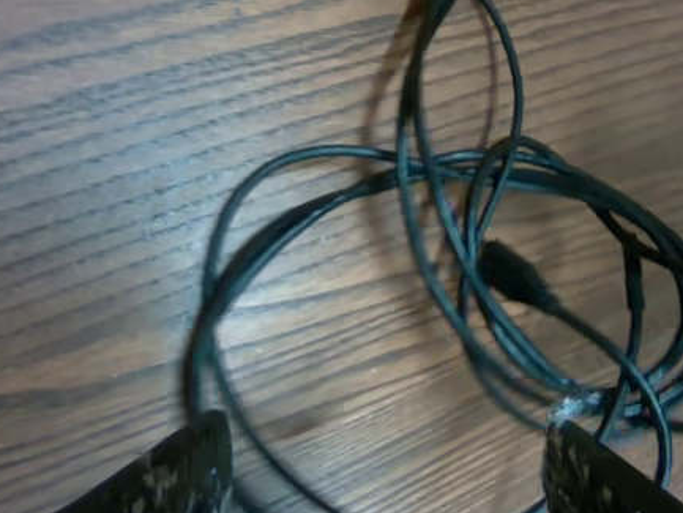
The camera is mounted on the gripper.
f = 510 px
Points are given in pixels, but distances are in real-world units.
The straight-line distance between the spot at pixel (191, 444) and the spot at pixel (213, 349) is ten centimetres.
Seen from the camera, the spot at pixel (409, 204) lies at a depth of twenty-one centimetres.
From the spot at pixel (409, 204) to the spot at pixel (593, 174) it is twelve centimetres.
Measured from the camera, the spot at pixel (593, 174) is twenty-six centimetres away.
From the look of it, the spot at pixel (114, 458) is seventeen centimetres from the camera.
The image puts the spot at pixel (669, 291) at a depth of twenty-eight centimetres.
The actual distance between the spot at pixel (114, 458) and the spot at pixel (578, 109) is close to twenty-six centimetres.
Checking the spot at pixel (191, 444) against the spot at pixel (578, 109), the one with less depth is the spot at pixel (191, 444).
